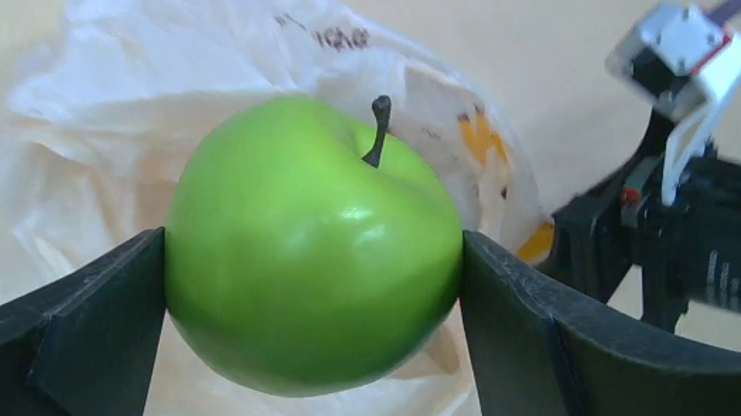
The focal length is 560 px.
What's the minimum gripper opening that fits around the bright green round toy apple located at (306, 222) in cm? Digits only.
7.0
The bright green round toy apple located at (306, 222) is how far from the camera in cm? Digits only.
11.4
